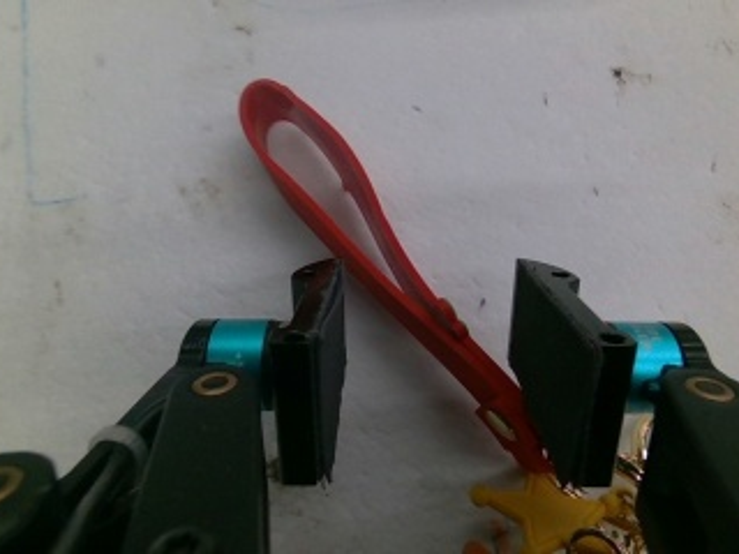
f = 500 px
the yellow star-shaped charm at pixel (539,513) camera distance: 3.9 inches
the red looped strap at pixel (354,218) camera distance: 5.1 inches
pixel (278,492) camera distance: 4.2 inches
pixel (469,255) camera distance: 5.0 inches
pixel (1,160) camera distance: 5.1 inches
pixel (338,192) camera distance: 5.2 inches
